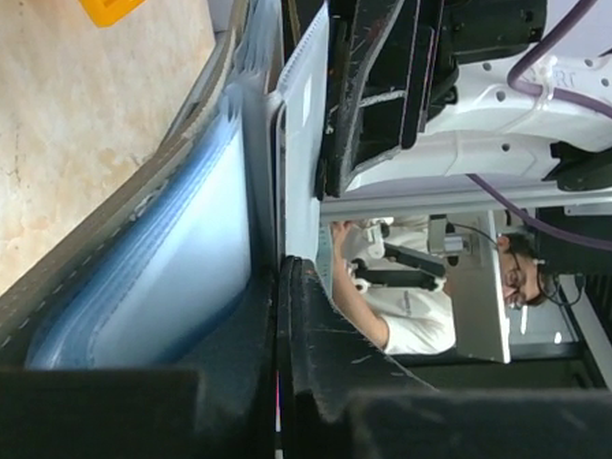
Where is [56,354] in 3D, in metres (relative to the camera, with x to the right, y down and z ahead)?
(-0.029, 0.014, 0.068)

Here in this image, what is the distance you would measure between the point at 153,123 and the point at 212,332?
43.5 cm

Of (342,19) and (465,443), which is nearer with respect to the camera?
(465,443)

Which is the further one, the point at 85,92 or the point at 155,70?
the point at 155,70

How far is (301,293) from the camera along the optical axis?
0.120 metres

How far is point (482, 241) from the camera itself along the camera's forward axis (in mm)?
1139

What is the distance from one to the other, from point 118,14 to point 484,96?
0.240m

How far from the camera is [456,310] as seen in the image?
4.060ft

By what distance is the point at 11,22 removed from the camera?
0.982 feet

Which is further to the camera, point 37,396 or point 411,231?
point 411,231

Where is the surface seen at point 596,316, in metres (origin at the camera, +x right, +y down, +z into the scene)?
(2.306, 0.685, 4.789)

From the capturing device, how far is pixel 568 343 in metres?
5.148

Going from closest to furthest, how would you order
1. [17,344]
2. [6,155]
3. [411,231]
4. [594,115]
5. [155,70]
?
[17,344], [6,155], [594,115], [155,70], [411,231]

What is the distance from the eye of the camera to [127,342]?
0.263 ft

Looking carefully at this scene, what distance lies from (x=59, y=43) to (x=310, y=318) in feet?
1.031

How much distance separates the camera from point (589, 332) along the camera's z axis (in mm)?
4730

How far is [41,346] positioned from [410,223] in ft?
4.807

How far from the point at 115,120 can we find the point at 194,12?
27.9 cm

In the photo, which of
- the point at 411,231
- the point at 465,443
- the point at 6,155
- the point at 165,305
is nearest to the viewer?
the point at 465,443

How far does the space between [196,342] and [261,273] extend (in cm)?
3.3

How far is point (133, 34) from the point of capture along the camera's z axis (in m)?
0.466

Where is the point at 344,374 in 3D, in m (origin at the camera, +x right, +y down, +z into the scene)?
(0.005, 0.020, 0.082)

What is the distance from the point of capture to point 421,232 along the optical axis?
150.0cm
